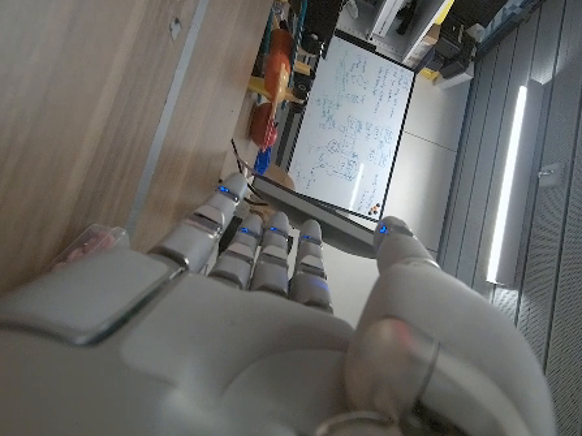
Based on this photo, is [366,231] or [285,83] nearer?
[366,231]

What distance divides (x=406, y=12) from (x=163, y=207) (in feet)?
7.288

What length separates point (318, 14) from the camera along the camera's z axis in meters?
0.765

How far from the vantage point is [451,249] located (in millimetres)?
2014

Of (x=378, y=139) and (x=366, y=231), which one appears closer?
(x=366, y=231)

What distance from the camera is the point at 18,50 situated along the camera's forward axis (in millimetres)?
130

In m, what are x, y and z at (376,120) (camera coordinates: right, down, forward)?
(0.598, -0.619, 1.922)

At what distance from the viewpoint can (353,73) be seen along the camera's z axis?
190.9cm

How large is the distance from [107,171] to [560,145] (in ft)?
6.448

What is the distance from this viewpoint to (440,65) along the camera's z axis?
1979 millimetres

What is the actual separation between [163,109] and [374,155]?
1.833m

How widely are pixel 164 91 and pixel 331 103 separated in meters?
1.798

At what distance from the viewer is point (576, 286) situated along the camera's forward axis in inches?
45.98

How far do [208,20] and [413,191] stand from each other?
209.1 centimetres

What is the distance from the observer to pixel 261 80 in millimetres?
646

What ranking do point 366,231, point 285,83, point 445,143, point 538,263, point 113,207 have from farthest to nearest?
point 445,143 > point 538,263 > point 285,83 > point 366,231 > point 113,207

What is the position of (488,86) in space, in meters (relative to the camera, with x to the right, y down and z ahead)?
(1.461, -0.897, 1.962)

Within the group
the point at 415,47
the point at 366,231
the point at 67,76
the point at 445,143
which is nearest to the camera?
the point at 67,76

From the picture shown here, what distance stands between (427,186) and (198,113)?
7.020 feet

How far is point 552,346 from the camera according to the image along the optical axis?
48.03 inches

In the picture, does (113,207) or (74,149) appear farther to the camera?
(113,207)

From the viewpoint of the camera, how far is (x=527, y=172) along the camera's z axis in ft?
4.923

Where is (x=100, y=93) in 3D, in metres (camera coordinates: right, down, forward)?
(-0.106, -0.066, 0.181)
